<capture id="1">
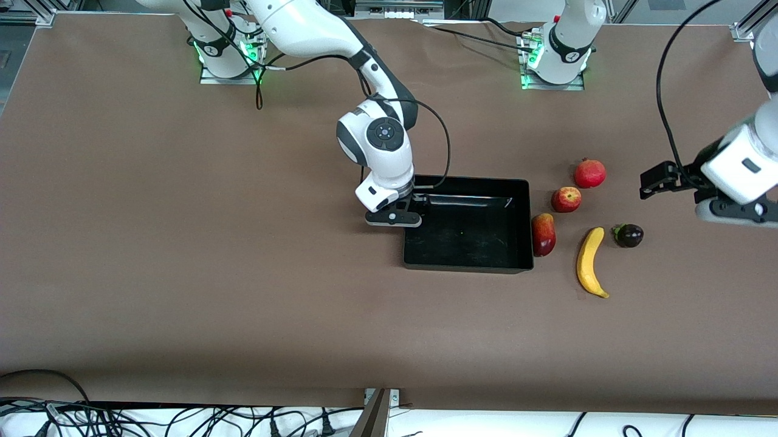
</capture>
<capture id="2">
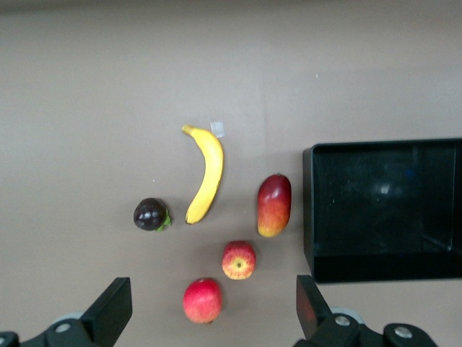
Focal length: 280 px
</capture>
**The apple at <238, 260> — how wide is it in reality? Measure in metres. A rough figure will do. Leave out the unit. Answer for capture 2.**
0.06

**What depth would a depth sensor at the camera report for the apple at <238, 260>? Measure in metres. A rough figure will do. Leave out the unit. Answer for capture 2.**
0.51

